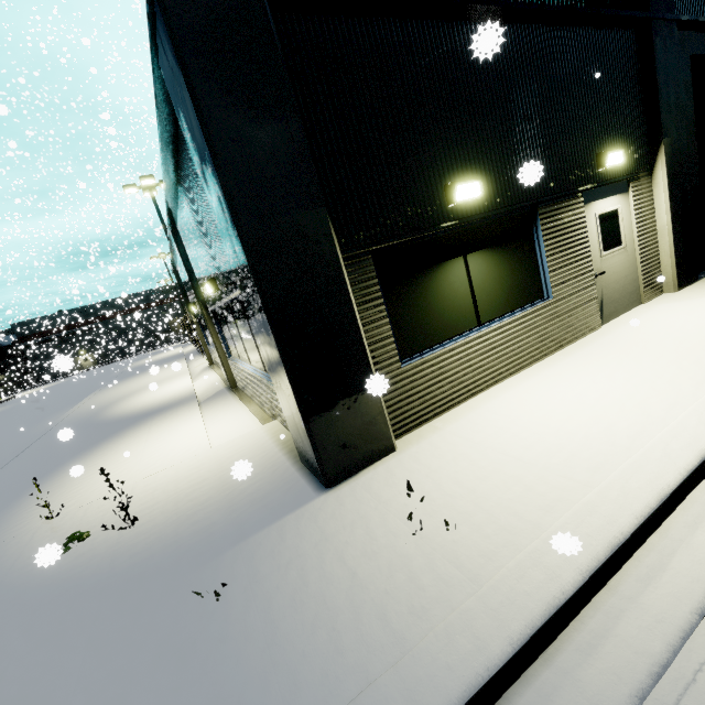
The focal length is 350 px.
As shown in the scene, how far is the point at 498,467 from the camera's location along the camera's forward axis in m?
3.42

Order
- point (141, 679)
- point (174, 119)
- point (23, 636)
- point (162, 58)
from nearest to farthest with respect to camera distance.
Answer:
1. point (141, 679)
2. point (23, 636)
3. point (162, 58)
4. point (174, 119)

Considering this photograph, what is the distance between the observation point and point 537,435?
3729mm

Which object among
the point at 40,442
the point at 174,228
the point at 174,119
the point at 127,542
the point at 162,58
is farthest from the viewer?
the point at 40,442

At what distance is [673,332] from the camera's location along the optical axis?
529 cm

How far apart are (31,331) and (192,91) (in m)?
79.8

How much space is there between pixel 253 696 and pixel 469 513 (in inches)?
75.3

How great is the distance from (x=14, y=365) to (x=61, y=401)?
171ft

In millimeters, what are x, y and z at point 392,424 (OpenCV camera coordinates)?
(512, 919, 4488)

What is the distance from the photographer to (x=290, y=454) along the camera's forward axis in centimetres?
505

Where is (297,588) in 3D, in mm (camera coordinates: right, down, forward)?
(-419, 1815, 2707)

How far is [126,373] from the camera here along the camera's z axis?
90.0ft

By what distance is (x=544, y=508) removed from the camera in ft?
9.09

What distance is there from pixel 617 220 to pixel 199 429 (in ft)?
30.2

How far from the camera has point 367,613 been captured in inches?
92.6

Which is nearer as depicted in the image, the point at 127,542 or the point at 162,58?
the point at 162,58

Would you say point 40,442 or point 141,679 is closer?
point 141,679

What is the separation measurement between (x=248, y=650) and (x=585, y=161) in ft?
25.5

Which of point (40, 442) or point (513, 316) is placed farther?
point (40, 442)

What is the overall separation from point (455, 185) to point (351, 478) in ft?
12.5

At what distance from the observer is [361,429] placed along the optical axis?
405cm

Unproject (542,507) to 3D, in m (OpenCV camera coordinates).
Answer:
(1.50, 1.22, 2.79)

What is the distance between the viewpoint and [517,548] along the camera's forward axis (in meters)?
2.50
